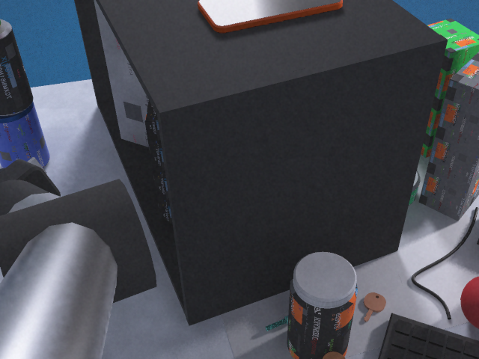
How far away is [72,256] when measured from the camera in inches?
15.13

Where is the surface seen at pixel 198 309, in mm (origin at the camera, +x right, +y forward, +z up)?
(-48, 701, -152)

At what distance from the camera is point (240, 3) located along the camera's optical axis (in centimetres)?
63.3

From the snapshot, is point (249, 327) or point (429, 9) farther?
point (429, 9)

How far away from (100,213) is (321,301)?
0.807 feet

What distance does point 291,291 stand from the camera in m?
0.613

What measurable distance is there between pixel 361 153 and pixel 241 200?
0.462 feet

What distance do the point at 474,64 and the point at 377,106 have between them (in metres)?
0.218

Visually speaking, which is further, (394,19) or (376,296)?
(376,296)

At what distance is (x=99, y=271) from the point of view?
0.391 meters

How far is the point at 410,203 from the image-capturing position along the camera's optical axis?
84.9 centimetres

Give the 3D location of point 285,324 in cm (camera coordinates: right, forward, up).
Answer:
(5.5, 71.3, -17.4)

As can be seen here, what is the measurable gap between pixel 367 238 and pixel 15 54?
52.6 cm

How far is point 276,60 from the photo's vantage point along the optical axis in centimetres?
56.2

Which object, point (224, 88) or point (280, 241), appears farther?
point (280, 241)

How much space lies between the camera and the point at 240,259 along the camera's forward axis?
0.673 m

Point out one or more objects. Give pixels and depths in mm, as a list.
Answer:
- can (22, 138): 875 mm
- key (373, 304): 728 mm

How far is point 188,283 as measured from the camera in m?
0.663
